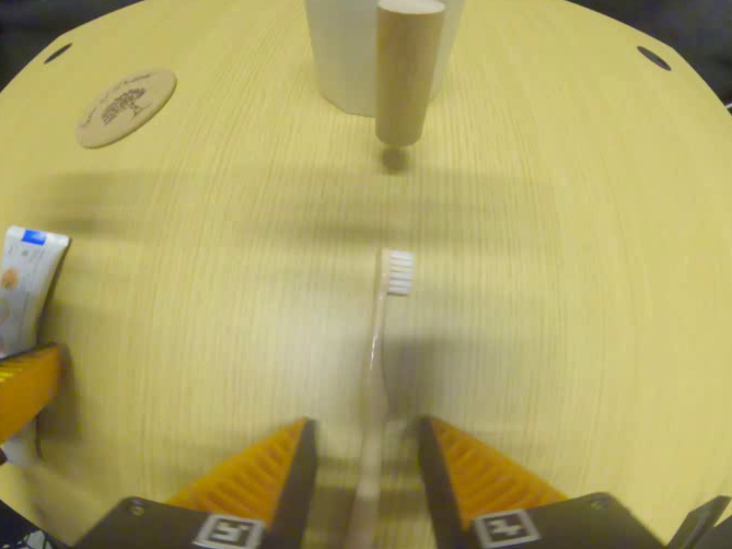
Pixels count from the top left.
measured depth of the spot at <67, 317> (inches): 5.9
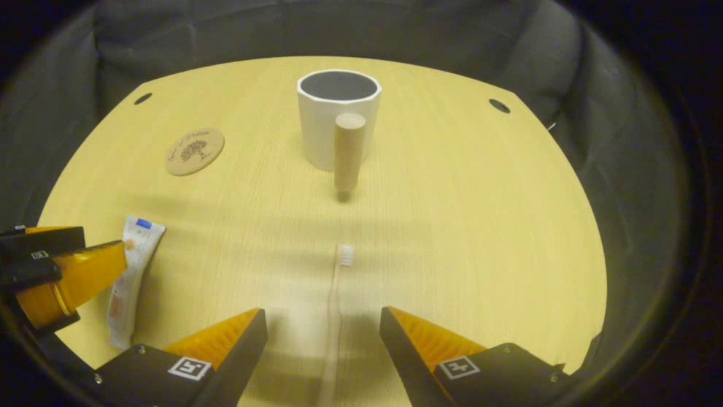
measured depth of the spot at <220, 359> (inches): 2.6
